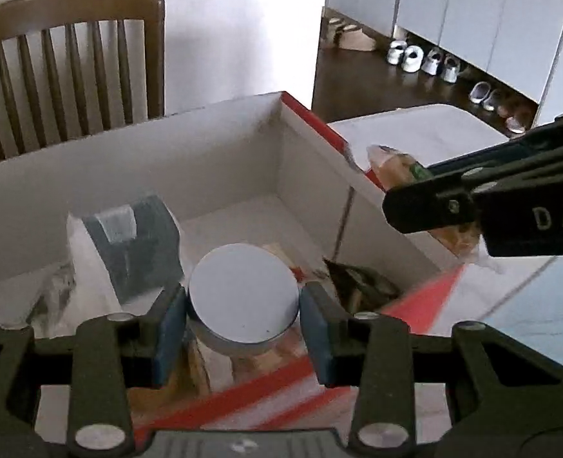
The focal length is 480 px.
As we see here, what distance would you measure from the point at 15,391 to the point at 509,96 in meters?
2.51

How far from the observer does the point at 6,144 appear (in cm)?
96.2

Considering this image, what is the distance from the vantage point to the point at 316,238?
42.0 cm

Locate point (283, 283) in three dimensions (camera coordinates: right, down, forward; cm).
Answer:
(0.1, 1.9, 16.6)

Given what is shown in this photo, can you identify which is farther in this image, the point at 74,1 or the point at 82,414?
the point at 74,1

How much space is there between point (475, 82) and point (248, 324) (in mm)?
2596

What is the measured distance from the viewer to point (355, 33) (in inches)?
101.53

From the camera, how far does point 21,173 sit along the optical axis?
30.2cm

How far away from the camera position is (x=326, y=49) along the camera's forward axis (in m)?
2.62

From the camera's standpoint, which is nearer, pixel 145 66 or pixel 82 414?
pixel 82 414

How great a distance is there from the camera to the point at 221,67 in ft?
3.95

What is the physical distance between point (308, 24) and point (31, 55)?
2.464 feet

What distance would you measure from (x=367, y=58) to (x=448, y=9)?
578 millimetres

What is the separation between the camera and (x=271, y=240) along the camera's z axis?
16.39 inches

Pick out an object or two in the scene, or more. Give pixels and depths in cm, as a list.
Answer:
- round tin (244, 298): 16.0 cm

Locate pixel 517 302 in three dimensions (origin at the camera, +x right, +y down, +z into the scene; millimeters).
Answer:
(209, 68, 389)

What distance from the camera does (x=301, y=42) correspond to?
130.0cm
